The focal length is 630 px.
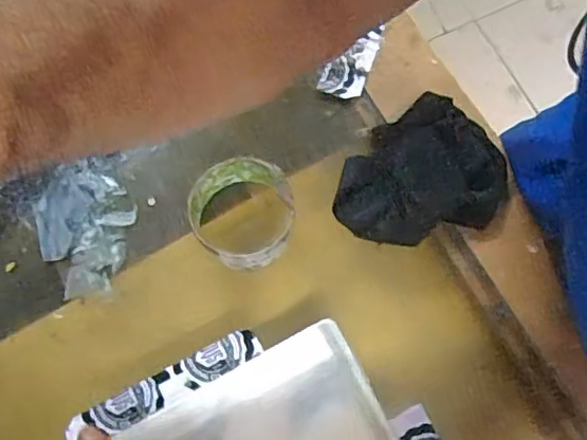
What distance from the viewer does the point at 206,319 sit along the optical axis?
0.546 meters

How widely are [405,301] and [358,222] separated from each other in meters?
0.092

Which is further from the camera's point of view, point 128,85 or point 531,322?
point 531,322

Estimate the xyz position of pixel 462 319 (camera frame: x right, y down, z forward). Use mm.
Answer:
(145, 86, 538)

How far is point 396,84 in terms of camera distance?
555 millimetres

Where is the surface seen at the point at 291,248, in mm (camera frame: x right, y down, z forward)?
(-2, 25, 558)

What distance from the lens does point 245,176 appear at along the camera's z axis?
516mm

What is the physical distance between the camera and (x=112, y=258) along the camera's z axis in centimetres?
51.4

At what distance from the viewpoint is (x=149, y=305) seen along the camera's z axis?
21.65 inches

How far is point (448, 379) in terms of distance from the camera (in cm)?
52.7

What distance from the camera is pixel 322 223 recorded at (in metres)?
0.558

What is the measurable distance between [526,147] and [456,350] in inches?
7.04

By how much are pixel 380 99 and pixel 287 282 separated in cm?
18.1

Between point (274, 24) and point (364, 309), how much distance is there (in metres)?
0.328

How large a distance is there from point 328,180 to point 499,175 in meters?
0.148

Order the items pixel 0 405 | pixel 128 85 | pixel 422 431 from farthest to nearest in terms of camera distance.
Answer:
1. pixel 0 405
2. pixel 422 431
3. pixel 128 85

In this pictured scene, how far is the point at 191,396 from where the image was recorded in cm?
48.1

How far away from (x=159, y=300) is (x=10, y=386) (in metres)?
0.148

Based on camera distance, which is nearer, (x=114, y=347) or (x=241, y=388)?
(x=241, y=388)

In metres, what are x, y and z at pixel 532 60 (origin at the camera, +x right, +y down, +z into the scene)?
(0.527, -0.351, 1.382)

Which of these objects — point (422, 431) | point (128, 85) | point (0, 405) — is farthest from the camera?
point (0, 405)

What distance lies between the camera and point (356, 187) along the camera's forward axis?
0.508m

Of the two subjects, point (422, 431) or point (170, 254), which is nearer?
point (422, 431)
